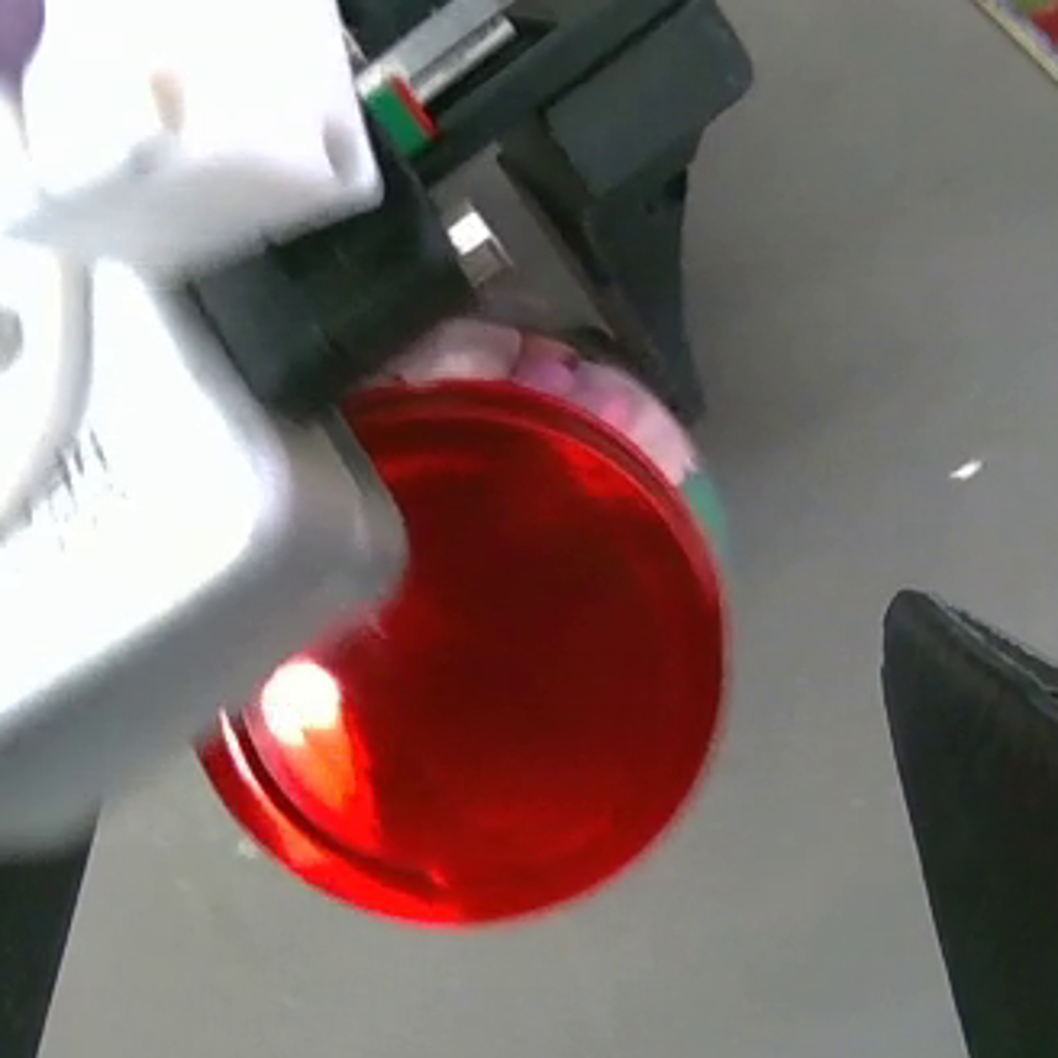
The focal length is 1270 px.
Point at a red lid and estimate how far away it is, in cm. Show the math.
Location: (475, 753)
Edges: (386, 914), (596, 425)
Size in pixels = √((596 − 386)² + (914 − 425)²) = 532 px
True size ≈ 6.3 cm
Distance = focal length × true size / size in pixels = 1270 × 6.3 / 532 = 15.0 cm
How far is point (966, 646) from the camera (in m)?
0.125
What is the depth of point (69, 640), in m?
0.074
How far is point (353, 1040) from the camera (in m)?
0.285
